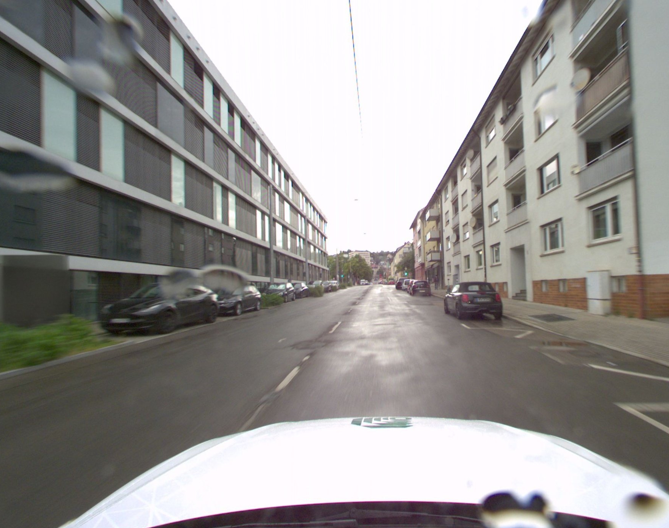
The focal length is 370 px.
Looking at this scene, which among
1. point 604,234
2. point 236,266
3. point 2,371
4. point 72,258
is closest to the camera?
point 2,371

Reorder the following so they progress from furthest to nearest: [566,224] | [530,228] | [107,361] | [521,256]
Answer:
[521,256] > [530,228] > [566,224] > [107,361]

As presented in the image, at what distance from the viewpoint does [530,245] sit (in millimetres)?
17624

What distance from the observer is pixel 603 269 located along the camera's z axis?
1132 cm

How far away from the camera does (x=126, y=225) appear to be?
1899 cm

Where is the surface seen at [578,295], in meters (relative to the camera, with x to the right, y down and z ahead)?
(9.54, 1.21, 13.33)

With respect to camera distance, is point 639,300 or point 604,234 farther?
point 604,234

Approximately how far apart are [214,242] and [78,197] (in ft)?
39.6

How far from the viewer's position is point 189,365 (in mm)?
7009

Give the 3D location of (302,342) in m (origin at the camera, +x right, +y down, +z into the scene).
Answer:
(-0.74, 1.92, 9.16)

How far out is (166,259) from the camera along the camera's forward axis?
2188cm

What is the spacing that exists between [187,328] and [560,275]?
14.8 meters

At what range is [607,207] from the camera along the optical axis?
1158 centimetres

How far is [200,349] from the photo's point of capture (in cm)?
898

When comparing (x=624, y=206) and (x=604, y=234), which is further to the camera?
(x=604, y=234)

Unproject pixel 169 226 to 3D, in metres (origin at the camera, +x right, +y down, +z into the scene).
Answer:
(-9.24, -2.06, 22.46)

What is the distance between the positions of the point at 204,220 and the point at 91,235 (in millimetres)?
9581

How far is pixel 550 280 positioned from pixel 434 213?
2928 cm

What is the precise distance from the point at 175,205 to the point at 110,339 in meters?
13.7

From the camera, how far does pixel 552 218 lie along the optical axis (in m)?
15.3

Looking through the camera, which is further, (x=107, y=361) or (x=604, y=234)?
(x=604, y=234)

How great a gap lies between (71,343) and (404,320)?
9363 millimetres

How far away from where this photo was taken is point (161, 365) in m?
7.30
